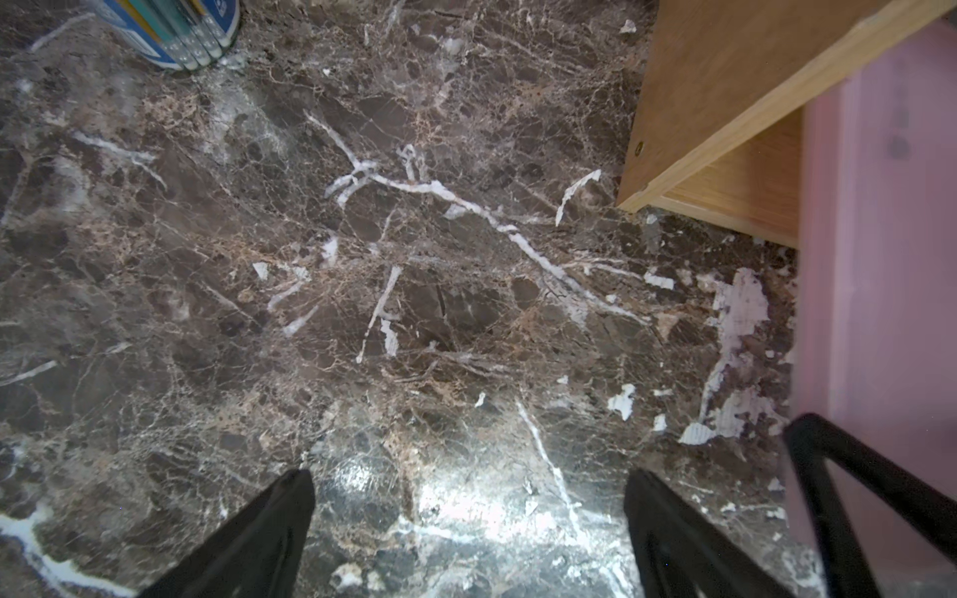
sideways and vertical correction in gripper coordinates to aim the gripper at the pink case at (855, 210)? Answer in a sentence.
The in-plane displacement from the gripper axis to the pink case at (855, 210) amounts to 14.5 cm to the right and 5.9 cm up.
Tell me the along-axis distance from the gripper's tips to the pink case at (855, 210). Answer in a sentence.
The approach-axis offset between the TCP and the pink case at (855, 210) is 6.3 cm.
